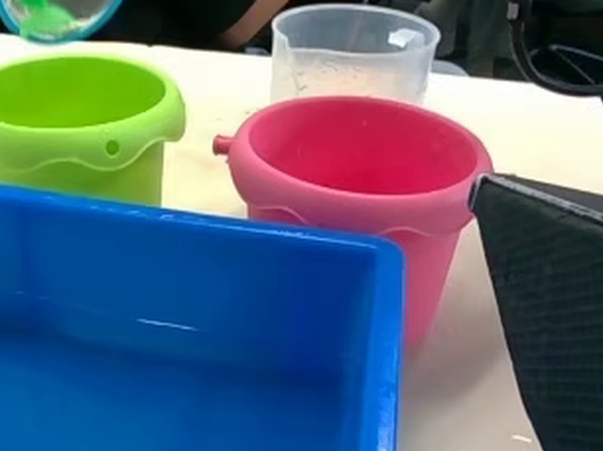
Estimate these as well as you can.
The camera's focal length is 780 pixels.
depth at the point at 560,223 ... 83 millimetres
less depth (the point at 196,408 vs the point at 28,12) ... the point at 196,408
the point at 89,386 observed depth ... 307 millimetres
